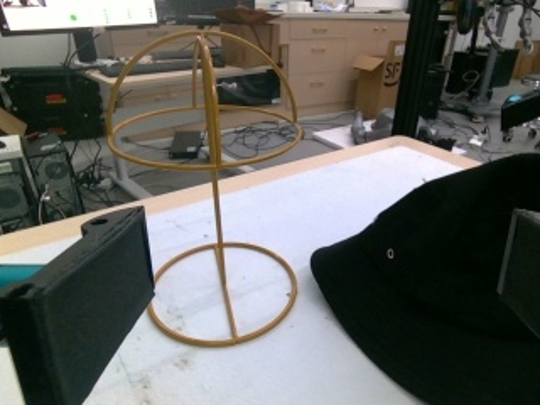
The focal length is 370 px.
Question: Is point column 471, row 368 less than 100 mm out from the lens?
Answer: No

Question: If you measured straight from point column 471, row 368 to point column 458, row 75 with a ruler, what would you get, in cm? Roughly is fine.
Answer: 396 cm

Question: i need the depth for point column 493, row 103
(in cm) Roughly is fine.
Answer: 343 cm

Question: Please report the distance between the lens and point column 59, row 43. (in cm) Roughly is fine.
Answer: 275 cm

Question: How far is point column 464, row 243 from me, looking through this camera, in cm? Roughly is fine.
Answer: 31 cm

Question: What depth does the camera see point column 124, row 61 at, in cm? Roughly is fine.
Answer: 172 cm

